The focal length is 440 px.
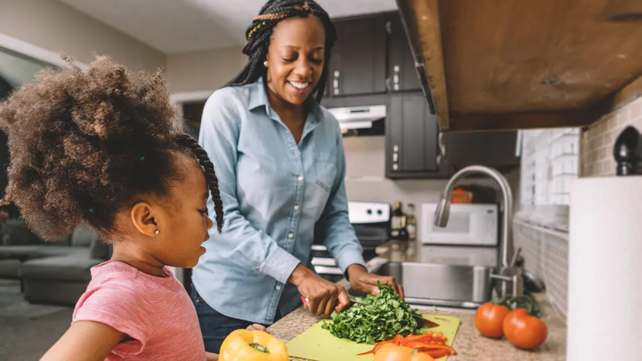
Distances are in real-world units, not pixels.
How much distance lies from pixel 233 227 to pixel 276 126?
12.6 inches

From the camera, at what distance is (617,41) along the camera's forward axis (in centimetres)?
69

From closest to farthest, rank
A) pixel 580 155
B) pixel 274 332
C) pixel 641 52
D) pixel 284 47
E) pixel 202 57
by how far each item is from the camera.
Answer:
pixel 641 52 → pixel 274 332 → pixel 284 47 → pixel 580 155 → pixel 202 57

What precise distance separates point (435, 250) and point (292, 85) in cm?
199

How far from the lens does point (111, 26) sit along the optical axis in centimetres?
384

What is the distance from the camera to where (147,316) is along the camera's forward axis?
59 cm

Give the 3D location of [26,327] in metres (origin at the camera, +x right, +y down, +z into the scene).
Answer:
(-2.30, 1.14, 3.43)

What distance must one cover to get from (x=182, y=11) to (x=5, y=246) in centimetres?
231

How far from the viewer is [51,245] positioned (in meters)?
4.05

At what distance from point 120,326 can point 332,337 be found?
46 cm

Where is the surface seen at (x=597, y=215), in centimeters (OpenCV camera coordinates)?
(31, 4, 50)

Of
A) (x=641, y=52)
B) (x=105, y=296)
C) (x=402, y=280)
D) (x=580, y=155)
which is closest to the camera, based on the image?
(x=105, y=296)

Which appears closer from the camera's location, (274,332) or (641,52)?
(641,52)

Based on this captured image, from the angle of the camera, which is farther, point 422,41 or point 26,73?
point 26,73

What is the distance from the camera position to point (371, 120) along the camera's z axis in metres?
3.41

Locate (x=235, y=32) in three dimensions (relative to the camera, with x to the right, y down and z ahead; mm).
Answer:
(-766, -1327, 3949)

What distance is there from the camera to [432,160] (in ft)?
11.0

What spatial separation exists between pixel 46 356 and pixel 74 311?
9cm

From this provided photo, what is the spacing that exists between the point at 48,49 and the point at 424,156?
9.64 ft

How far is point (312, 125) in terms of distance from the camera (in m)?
1.27

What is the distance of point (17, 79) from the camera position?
3312mm

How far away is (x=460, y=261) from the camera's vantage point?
231cm

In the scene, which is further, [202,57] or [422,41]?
[202,57]
